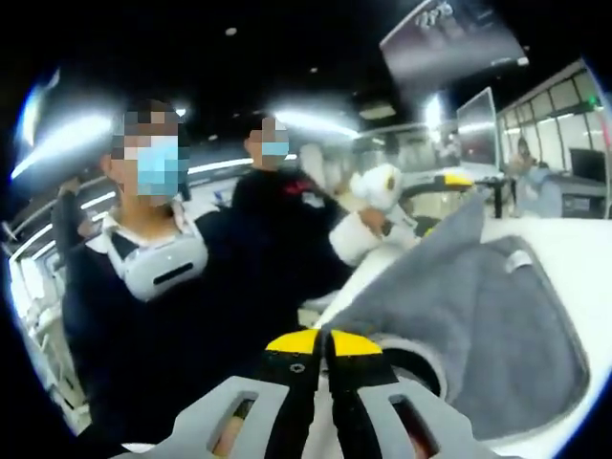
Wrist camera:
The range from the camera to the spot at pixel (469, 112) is 17in.
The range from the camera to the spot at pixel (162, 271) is 9in.
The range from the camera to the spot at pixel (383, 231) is 17in.
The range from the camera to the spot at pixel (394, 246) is 17in.
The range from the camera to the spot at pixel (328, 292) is 19in.
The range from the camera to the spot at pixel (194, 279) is 11in.
